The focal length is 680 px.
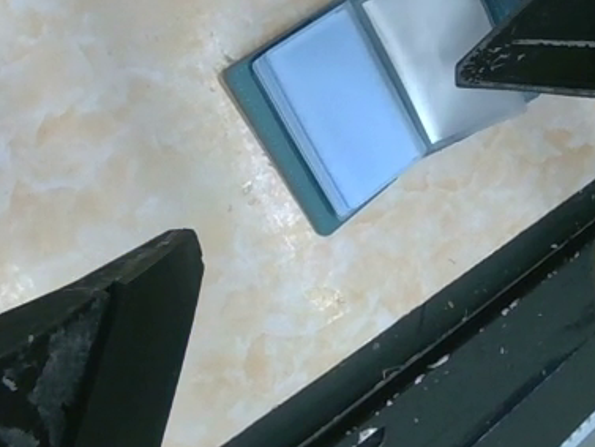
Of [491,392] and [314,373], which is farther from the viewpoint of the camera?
[491,392]

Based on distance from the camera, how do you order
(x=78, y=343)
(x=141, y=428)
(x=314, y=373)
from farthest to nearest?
(x=314, y=373)
(x=141, y=428)
(x=78, y=343)

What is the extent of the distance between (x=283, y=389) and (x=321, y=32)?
19.1 centimetres

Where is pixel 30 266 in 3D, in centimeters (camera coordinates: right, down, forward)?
(-11.5, 1.8, 31.8)

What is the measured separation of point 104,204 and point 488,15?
0.780 feet

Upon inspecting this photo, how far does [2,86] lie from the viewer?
303 millimetres

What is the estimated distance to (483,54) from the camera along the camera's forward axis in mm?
326

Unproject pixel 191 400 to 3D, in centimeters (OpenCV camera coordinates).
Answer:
(-5.1, 8.7, 35.7)

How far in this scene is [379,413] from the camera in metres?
0.408

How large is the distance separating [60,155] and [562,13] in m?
0.238

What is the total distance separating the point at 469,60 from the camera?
1.087 feet

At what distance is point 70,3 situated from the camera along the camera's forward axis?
12.22 inches

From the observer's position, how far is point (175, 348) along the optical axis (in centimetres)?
14.2

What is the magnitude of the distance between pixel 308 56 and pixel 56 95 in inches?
4.74

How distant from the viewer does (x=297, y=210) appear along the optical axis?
371mm

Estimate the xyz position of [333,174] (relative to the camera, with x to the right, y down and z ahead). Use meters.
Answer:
(0.020, -0.026, 0.362)

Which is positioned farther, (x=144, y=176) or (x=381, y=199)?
(x=381, y=199)

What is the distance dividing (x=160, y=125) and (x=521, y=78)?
0.579ft

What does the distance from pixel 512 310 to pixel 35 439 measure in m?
0.398

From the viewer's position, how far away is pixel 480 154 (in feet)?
1.388

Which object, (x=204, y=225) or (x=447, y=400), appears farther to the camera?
(x=447, y=400)

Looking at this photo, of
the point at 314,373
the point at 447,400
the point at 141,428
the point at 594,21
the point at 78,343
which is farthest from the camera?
the point at 447,400

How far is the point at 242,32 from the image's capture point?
346 mm
